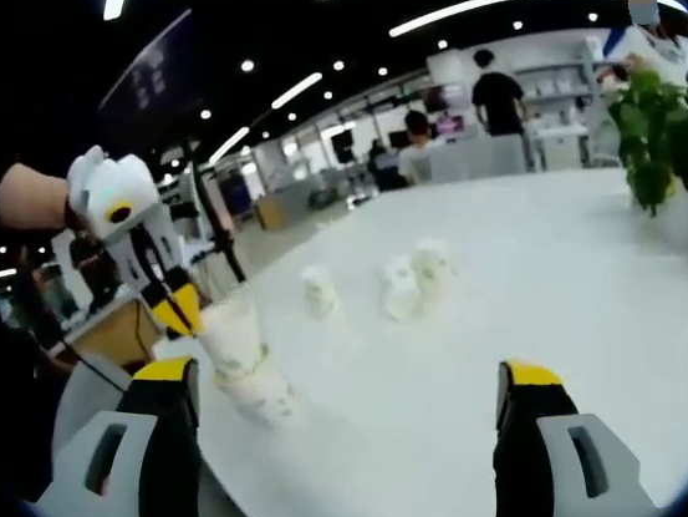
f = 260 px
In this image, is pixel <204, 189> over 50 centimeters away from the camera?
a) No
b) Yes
b)
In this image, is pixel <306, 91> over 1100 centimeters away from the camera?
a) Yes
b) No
b)
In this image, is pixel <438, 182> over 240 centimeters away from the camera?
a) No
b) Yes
a)
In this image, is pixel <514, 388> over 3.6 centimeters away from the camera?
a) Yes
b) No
a)
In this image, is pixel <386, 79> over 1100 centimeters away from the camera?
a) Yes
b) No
b)
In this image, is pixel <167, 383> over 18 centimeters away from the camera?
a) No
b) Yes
a)
